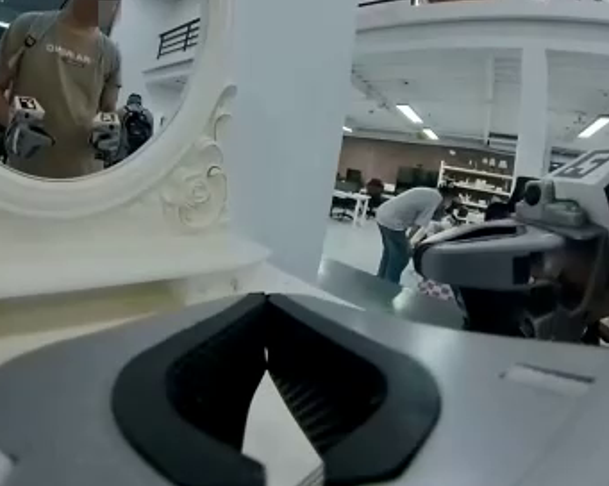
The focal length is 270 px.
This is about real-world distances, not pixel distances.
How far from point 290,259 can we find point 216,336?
0.86 metres

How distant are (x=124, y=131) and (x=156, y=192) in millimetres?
123

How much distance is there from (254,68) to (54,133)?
0.44 m

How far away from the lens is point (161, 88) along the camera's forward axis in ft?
1.27

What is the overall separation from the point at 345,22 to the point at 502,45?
2.20 m

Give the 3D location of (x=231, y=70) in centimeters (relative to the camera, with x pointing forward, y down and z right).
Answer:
(44.8, -34.1, -14.3)

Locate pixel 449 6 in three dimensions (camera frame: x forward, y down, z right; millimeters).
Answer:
(1901, -2226, 1590)

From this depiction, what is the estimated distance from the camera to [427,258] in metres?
0.19

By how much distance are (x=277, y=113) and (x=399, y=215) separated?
253.4 centimetres

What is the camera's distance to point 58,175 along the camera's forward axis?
29.5 cm

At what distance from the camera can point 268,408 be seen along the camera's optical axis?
1.047 ft

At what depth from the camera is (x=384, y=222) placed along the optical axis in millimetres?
2940

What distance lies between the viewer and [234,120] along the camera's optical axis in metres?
0.53

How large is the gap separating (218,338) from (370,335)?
4.3cm

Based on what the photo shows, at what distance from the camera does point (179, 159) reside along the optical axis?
0.44 m

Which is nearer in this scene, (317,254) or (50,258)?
(50,258)

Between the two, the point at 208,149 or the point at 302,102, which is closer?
the point at 208,149

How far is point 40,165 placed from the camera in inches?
10.74

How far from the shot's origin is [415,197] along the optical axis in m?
2.92

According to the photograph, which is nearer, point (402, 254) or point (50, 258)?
point (50, 258)

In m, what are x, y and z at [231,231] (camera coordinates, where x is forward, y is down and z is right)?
(0.626, -0.023, -0.171)

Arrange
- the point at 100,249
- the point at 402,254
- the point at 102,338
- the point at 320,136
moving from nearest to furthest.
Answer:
the point at 102,338 < the point at 100,249 < the point at 320,136 < the point at 402,254

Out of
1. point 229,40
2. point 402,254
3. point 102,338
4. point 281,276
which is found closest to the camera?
point 102,338
